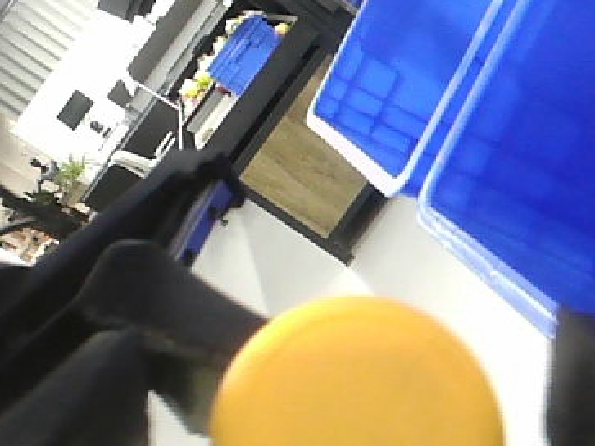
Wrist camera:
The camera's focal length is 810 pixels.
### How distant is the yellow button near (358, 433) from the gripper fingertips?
roughly 1.5 centimeters

